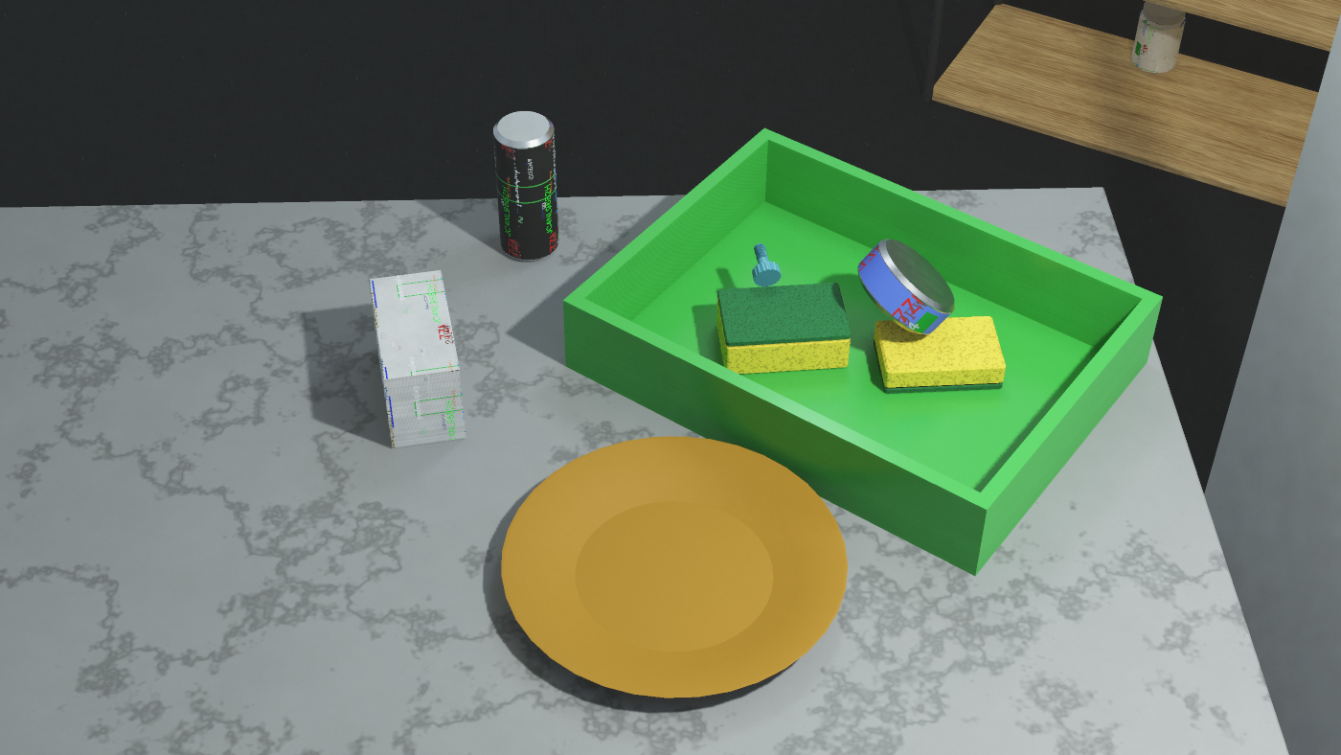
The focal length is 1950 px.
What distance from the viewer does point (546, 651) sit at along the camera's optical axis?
1413 mm

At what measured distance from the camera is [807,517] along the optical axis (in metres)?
1.517

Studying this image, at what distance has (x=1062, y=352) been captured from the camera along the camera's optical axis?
1.679 meters

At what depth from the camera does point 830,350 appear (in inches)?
64.75

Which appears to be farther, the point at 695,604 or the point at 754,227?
the point at 754,227

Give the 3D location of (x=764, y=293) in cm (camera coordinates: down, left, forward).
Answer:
(-7.2, -8.1, 167.2)

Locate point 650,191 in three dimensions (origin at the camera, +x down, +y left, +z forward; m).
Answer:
(-0.288, 0.030, 3.008)

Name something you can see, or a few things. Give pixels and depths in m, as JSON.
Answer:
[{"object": "bolt", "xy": [764, 268], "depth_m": 1.662}, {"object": "box", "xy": [418, 358], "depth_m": 1.555}]

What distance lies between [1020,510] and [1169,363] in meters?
1.282

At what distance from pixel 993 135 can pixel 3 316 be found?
182.4 centimetres

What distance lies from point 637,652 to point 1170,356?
1.515 metres

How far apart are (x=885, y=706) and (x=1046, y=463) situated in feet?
0.836

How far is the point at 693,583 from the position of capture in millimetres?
1484

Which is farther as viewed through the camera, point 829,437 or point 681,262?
point 681,262

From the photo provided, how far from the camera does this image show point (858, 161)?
3067mm

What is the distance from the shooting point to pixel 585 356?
1.640m

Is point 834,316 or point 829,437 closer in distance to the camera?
point 829,437

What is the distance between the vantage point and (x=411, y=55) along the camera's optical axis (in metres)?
3.273
